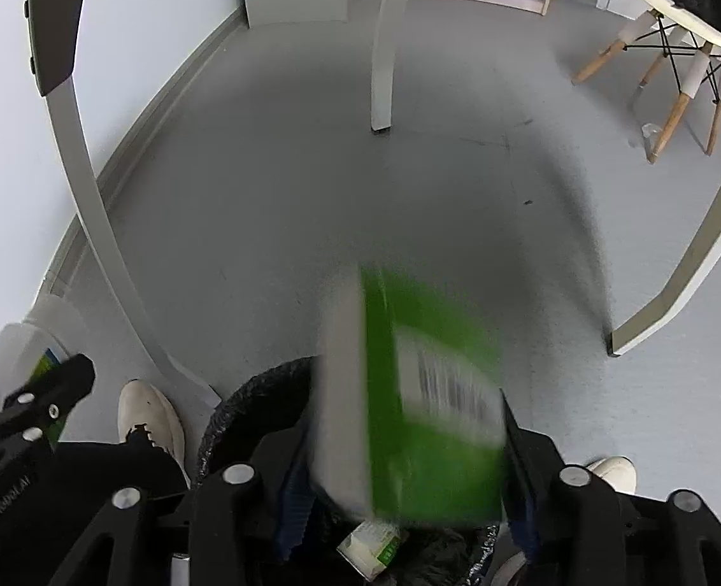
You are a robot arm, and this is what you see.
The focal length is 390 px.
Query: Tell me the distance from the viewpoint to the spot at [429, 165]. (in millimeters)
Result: 775
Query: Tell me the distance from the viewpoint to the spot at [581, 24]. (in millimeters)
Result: 1227
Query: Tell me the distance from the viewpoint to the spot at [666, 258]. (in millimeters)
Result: 648
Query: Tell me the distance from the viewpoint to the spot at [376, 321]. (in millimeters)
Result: 86
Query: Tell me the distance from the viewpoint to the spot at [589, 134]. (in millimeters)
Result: 830
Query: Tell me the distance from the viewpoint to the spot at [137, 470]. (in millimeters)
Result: 331
